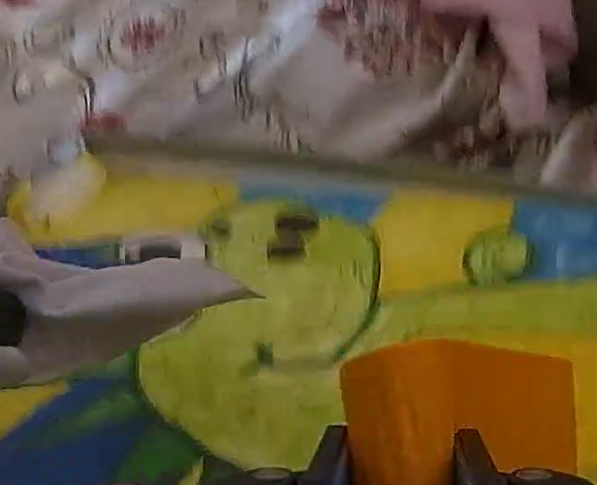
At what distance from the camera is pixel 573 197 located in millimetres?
342

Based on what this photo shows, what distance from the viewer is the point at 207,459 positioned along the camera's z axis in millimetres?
239

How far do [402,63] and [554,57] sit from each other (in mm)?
144

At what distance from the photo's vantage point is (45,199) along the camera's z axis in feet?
1.27

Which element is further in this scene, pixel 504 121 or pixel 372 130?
pixel 504 121

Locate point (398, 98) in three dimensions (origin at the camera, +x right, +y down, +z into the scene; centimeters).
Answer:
(6.8, -10.1, 47.0)

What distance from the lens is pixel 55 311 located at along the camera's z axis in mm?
208

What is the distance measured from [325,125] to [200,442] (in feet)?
0.85

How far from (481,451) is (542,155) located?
0.41 m

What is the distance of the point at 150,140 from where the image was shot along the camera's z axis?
0.41m

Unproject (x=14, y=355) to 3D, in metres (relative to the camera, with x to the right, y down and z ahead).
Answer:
(-0.090, 0.034, 0.202)

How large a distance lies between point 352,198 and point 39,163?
0.20 m

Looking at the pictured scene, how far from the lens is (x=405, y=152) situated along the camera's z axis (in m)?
0.46

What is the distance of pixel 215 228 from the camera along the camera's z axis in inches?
14.54

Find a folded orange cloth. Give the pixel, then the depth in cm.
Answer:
[458, 406], 12.5 cm

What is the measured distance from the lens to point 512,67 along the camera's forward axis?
514 mm

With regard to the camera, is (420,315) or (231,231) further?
(231,231)

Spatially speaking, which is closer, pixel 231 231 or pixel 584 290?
pixel 584 290
